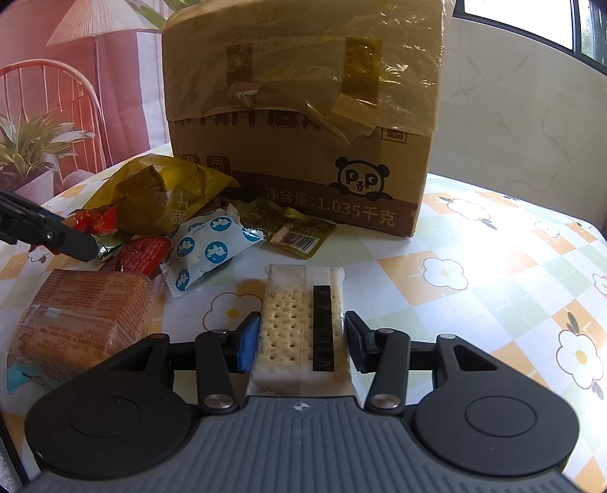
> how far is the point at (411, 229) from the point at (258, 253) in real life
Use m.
Roughly 0.135 m
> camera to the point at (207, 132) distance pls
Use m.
Roughly 0.272 m
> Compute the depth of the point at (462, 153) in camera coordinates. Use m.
Roughly 1.182 m
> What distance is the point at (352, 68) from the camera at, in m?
Roughly 0.180 m
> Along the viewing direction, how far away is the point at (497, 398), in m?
Roughly 0.049 m
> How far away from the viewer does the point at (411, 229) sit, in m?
Roughly 0.238 m
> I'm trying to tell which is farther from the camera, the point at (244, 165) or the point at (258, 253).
The point at (244, 165)
